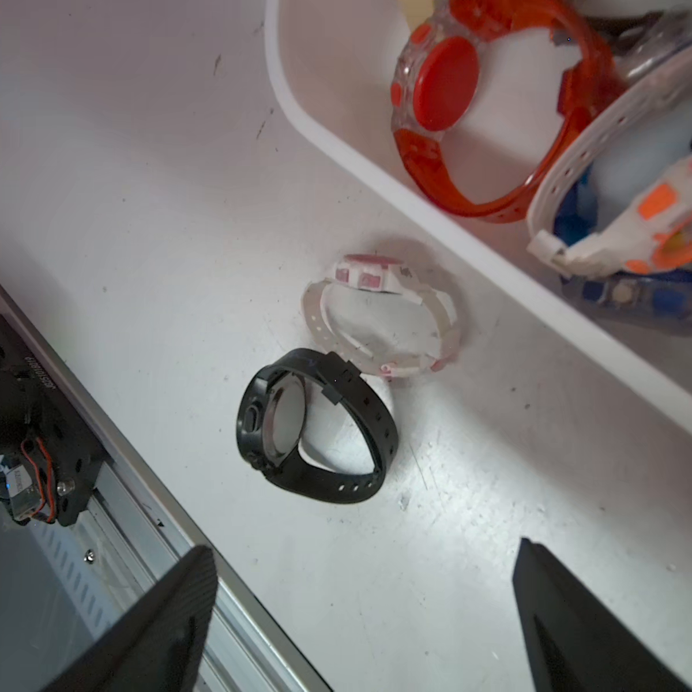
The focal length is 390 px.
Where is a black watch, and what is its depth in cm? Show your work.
Pixel: (271, 407)
Endpoints: (244, 393), (393, 455)
Apparent span = √((393 − 244)² + (455 − 393)²) = 161 px
Real span ≈ 6.8 cm
Depth = focal length × real span / apparent span = 390 × 6.8 / 161 = 16.5 cm
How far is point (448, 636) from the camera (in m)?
0.169
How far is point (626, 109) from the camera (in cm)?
10.0
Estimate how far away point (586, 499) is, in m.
0.146
